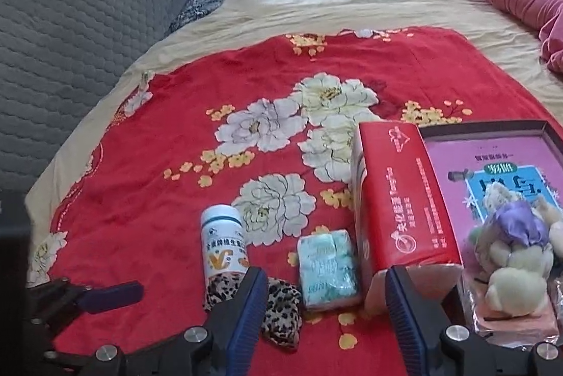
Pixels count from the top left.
[request] Is the breadth of the pale green tissue packet smaller than 8 centimetres?
[reply] Yes.
[request] How distant is the red floral bedspread located at [197, 141] from the white bottle located at [223, 242], in centimeters?
[reply] Around 26.7 centimetres.
[request] What's the range from the camera to the red-and-white box, in centimeters?
[reply] Around 24.8 centimetres.
